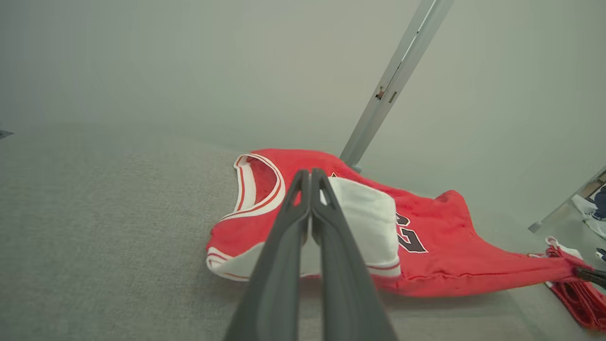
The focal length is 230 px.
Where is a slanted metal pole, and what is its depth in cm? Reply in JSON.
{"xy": [393, 85], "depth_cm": 64.2}
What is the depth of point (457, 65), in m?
0.63
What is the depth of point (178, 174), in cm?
29.5
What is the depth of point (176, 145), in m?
0.35
